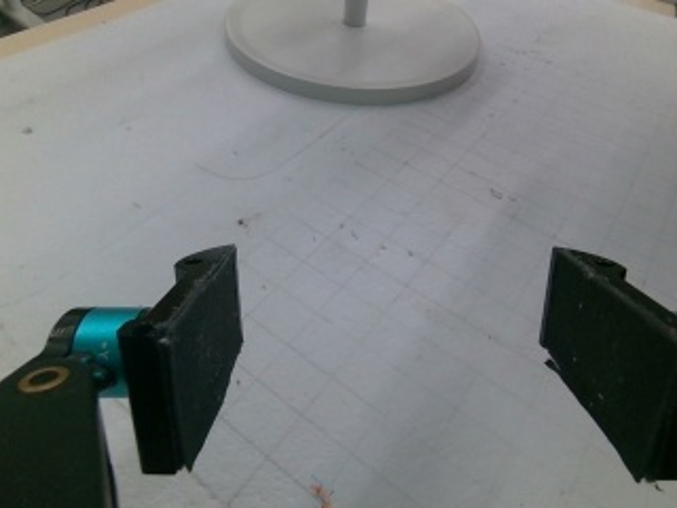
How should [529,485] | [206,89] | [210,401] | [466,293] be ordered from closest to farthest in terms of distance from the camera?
[210,401]
[529,485]
[466,293]
[206,89]

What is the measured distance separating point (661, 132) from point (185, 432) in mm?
379

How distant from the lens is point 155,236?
0.757 ft

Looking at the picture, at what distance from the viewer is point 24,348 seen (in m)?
0.188

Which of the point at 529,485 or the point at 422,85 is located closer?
the point at 529,485

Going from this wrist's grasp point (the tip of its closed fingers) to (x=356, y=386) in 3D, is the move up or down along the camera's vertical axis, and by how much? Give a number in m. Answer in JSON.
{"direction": "down", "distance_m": 0.047}

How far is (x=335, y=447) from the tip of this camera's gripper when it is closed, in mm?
88

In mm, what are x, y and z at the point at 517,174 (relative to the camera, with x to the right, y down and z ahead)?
(111, -49, 281)

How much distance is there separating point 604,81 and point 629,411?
1.235ft

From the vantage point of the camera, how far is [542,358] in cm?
19.8

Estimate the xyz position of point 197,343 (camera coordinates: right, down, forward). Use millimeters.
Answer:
(-24, 16, 80)

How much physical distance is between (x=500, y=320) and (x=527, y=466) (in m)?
0.064

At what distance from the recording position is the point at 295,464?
0.541ft

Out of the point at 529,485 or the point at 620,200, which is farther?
the point at 620,200

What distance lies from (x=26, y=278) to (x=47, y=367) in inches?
6.83

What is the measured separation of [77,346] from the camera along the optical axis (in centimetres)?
7.7

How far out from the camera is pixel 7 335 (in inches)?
7.50

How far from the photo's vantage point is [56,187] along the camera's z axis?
249mm

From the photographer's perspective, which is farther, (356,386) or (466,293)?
(466,293)

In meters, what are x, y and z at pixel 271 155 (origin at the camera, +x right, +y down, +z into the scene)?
(-0.040, -0.059, 0.277)

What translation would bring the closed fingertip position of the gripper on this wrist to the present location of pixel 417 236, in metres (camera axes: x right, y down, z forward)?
(0.029, -0.016, 0.129)

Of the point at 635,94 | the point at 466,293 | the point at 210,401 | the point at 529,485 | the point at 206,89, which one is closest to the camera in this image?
the point at 210,401

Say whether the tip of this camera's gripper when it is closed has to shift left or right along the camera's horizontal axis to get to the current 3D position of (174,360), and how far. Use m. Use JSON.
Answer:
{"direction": "left", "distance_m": 0.038}

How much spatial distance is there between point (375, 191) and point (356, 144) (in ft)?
0.144

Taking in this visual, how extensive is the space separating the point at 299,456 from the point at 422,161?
0.186m

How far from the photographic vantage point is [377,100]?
12.50 inches

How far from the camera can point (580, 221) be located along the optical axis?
258 mm
